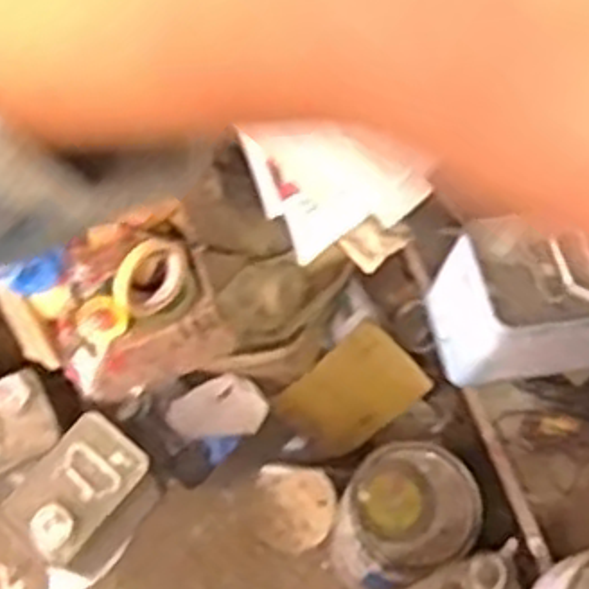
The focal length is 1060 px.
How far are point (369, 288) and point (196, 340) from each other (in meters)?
0.362

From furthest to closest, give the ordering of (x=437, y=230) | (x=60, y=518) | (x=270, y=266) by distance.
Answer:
1. (x=270, y=266)
2. (x=60, y=518)
3. (x=437, y=230)

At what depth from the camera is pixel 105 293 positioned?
1226 millimetres

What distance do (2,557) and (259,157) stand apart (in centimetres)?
68.4

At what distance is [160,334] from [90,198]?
3.469 feet

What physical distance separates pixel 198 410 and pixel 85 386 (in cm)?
27.5

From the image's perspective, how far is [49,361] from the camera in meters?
1.265

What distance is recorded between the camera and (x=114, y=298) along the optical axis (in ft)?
4.018

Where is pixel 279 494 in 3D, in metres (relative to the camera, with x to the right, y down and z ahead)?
(-0.022, 0.272, 1.479)

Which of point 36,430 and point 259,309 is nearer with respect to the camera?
point 36,430

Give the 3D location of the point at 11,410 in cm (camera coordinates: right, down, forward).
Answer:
(-34.4, 14.1, 128.4)

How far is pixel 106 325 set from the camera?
123.4 cm

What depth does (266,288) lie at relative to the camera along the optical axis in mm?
1421

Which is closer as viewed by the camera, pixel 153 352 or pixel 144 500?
pixel 153 352

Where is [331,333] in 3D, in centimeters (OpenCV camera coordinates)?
(5.1, 5.3, 151.0)

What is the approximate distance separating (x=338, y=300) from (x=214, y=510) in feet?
1.101

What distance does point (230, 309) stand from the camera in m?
1.412

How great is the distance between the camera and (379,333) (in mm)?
1505

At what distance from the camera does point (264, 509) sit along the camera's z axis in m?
1.484

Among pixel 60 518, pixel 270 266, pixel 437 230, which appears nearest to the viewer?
pixel 437 230

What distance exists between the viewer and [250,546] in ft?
4.919

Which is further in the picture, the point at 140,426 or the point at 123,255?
the point at 140,426

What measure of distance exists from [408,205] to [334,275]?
35.5 cm
